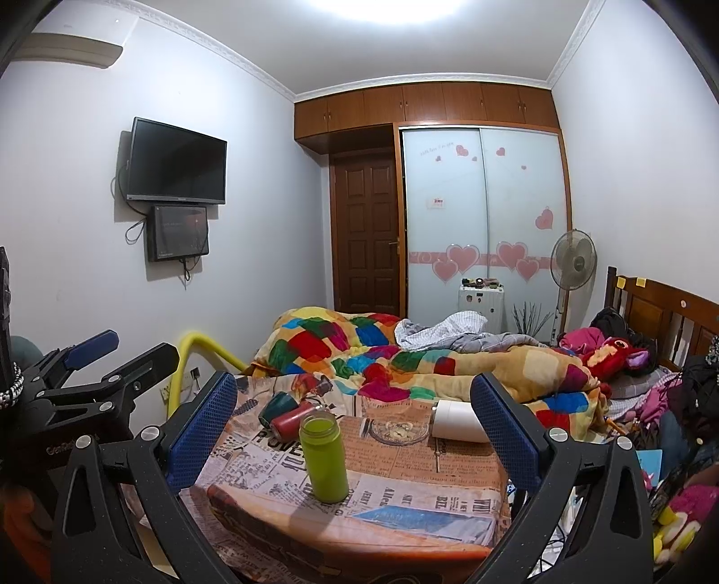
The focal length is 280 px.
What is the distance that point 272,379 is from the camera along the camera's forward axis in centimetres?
100.6

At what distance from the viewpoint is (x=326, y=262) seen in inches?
129.19

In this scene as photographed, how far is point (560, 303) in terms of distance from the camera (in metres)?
1.67

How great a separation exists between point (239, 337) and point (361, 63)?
2.43m

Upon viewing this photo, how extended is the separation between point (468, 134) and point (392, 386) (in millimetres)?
2170

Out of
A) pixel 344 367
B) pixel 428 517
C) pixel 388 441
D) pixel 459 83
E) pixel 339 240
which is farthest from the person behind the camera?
pixel 339 240

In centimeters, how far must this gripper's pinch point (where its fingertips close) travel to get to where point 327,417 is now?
29.3

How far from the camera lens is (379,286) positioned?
3109 millimetres

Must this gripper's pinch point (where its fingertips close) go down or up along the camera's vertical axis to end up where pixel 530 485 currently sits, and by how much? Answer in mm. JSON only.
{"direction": "down", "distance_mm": 25}

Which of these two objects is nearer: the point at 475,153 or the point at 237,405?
the point at 237,405

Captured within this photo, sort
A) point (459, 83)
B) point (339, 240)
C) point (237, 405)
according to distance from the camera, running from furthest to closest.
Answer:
point (339, 240)
point (459, 83)
point (237, 405)

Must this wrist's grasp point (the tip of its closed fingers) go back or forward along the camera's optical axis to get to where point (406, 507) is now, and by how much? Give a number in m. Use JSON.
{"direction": "forward", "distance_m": 0.230}

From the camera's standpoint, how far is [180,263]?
1.35 m

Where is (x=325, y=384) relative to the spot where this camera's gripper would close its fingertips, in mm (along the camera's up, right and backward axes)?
(-236, -80, -707)

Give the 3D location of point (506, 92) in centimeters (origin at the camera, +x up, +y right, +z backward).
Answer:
(182.0, 138.4, -167.5)

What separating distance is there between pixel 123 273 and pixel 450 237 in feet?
7.57

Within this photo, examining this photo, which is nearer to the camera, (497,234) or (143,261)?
(143,261)

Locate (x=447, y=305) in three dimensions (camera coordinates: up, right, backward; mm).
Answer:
(-75, 834, -2307)

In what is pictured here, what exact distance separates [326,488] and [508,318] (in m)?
2.22

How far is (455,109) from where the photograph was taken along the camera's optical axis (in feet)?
6.19

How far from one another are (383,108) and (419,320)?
1974 millimetres

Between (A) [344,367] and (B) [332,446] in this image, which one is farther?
(A) [344,367]

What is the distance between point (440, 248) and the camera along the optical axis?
2.25 m

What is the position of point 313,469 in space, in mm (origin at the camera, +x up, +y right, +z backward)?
(-263, -57, -361)

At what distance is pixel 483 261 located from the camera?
2132mm

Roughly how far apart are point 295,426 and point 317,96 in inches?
112.20

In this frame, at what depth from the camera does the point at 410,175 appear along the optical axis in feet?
7.23
